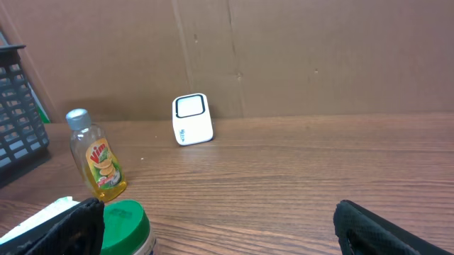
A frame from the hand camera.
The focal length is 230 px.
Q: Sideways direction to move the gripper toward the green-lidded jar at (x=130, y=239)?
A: left
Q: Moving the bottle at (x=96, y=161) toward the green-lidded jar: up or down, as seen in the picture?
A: down
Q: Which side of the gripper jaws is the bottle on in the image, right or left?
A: left
